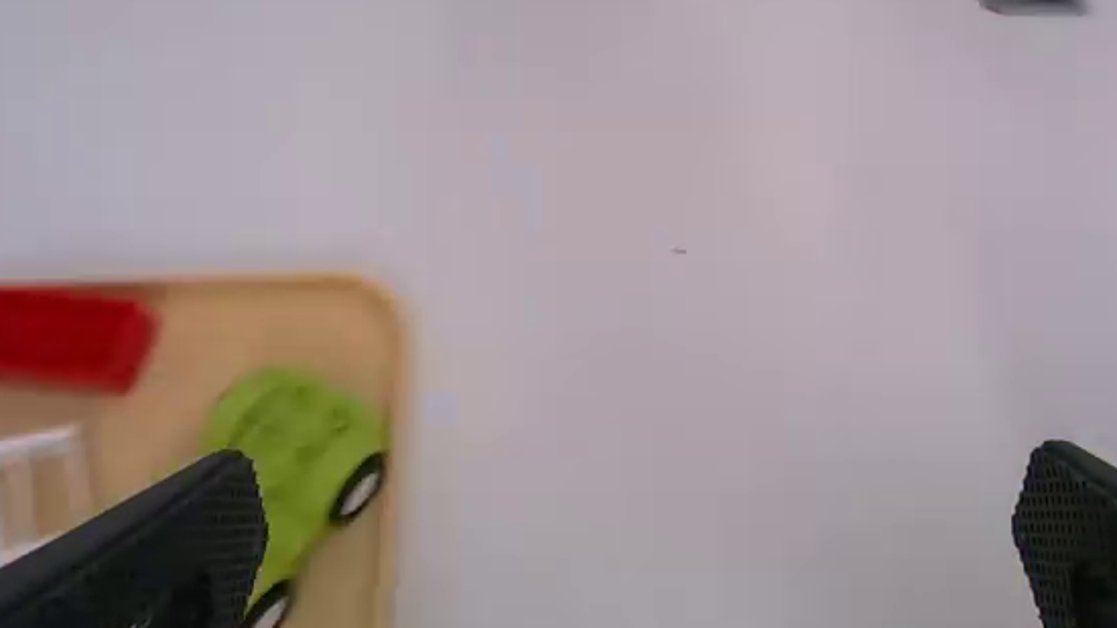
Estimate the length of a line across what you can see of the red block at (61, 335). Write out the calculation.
True size: about 3.6 cm
Endpoints: (56, 386), (66, 289)
Apparent size = sqrt((66 - 56)^2 + (386 - 289)^2) = 98 px
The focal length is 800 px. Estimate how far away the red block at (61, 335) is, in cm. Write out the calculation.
Distance = focal length * true size / apparent size = 800 * 3.6 / 98 = 29.4 cm
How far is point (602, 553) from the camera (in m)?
0.292
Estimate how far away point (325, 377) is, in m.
0.315
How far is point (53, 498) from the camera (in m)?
0.280
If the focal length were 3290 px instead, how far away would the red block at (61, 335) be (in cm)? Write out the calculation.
Distance = focal length * true size / apparent size = 3290 * 3.6 / 98 = 120.9 cm
